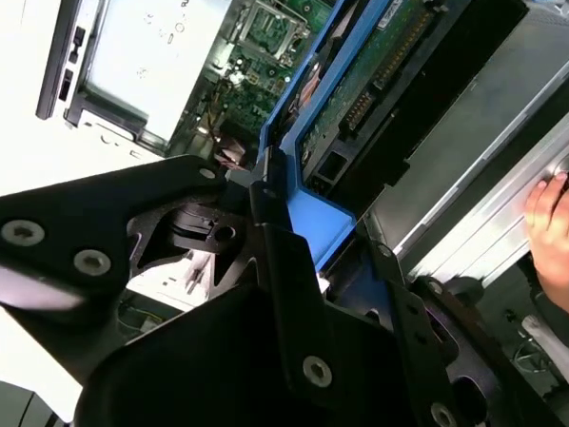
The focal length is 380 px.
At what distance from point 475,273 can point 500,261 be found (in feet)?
0.138

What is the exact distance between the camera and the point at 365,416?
0.227ft

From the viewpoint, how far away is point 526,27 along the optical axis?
38.2 cm

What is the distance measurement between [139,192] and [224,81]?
0.374 meters

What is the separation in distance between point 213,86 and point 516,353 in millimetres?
2059

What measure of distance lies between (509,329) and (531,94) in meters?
1.780

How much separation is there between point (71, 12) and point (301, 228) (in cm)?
24.7

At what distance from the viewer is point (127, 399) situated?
54 millimetres

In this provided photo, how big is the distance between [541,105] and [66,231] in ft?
1.108

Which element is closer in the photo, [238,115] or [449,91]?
[449,91]

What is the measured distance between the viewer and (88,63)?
28.5cm

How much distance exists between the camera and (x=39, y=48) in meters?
0.271

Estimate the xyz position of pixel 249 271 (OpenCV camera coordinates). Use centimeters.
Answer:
(-0.9, 1.5, 9.4)

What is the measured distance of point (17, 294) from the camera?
62 mm

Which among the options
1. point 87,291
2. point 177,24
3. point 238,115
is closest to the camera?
point 87,291

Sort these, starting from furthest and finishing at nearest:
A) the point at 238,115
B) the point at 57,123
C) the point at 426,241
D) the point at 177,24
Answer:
the point at 238,115
the point at 426,241
the point at 57,123
the point at 177,24

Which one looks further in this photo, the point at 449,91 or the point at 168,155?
the point at 168,155

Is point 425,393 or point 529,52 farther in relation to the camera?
point 529,52

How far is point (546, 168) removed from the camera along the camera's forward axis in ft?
1.657

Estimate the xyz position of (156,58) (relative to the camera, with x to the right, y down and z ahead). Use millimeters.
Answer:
(-98, -119, 285)

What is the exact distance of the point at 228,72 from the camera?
425 millimetres

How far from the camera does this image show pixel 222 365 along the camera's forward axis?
0.065 meters

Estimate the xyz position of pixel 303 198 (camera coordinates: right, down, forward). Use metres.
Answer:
(0.006, -0.005, 0.128)
